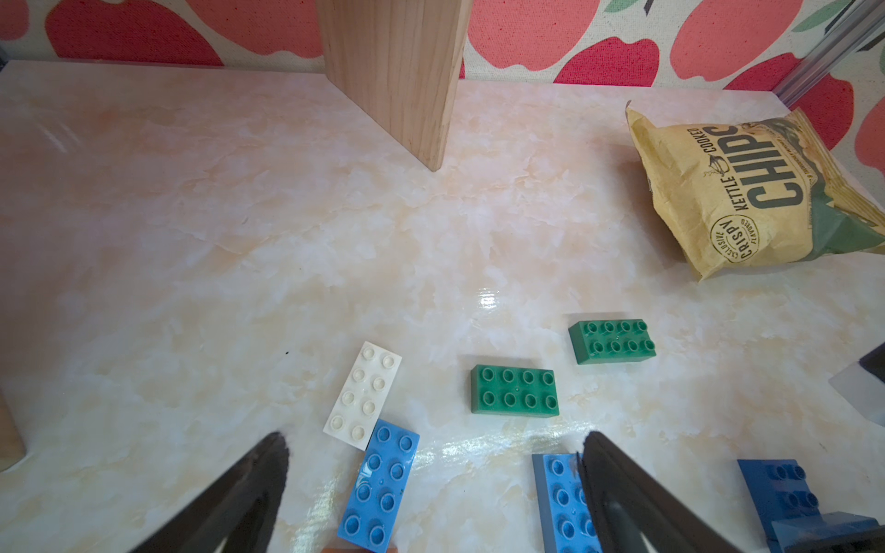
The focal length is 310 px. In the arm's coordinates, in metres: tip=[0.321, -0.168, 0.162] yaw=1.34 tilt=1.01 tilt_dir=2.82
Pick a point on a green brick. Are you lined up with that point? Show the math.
Green brick: pixel (508, 390)
Spot straight below the gripper: (410, 456)
Offset right in the image ≈ 0.074 m
Offset up in the image ≈ 0.041 m
Image right, in the arm's axes = (cos(yaw), sin(yaw)) = (cos(1.34), sin(1.34)) = (0.229, 0.973)
Image up, in the arm's axes = (-sin(yaw), cos(yaw)) = (-0.973, 0.229)
Move = offset right × image right + offset up × image up = 0.074 × (0.229, 0.973) + 0.041 × (-0.973, 0.229) = (-0.023, 0.081) m
New position = tip + move = (0.321, -0.168) + (-0.023, 0.081) = (0.298, -0.087) m
Length of the move = √((-0.023)² + 0.081²) = 0.084 m
Lined up (within 0.02 m)? 0.084 ≥ 0.02, so no
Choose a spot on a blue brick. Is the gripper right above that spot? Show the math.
Blue brick: pixel (376, 498)
Spot straight below the gripper: (410, 456)
Offset right in the image ≈ -0.020 m
Offset up in the image ≈ -0.022 m
Image right, in the arm's axes = (cos(yaw), sin(yaw)) = (cos(1.34), sin(1.34)) = (0.229, 0.973)
Image up, in the arm's axes = (-sin(yaw), cos(yaw)) = (-0.973, 0.229)
Move = offset right × image right + offset up × image up = -0.020 × (0.229, 0.973) + (-0.022) × (-0.973, 0.229) = (0.017, -0.024) m
New position = tip + move = (0.321, -0.168) + (0.017, -0.024) = (0.338, -0.192) m
Length of the move = √(0.017² + (-0.024)²) = 0.029 m
Lined up (within 0.02 m)? 0.029 ≥ 0.02, so no
